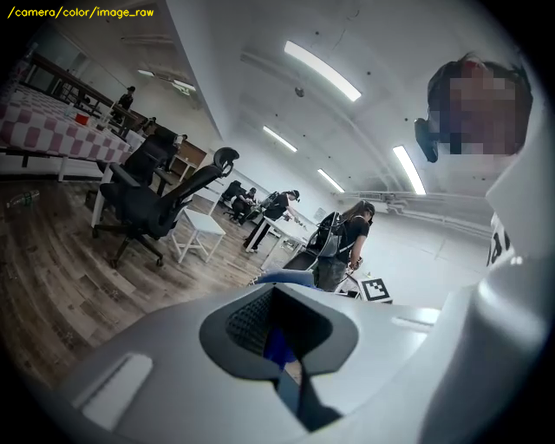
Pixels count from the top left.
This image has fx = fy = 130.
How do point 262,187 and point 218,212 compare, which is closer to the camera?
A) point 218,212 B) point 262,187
A) point 218,212
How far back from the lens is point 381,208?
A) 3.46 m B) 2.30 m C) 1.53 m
A) 3.46 m
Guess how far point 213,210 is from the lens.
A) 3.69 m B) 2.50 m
A) 3.69 m
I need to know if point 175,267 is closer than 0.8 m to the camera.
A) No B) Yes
A) No
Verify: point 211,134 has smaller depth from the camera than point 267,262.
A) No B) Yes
A) No
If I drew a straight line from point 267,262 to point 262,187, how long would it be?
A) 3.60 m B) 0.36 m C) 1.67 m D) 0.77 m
A) 3.60 m
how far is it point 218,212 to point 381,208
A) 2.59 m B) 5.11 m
B) 5.11 m
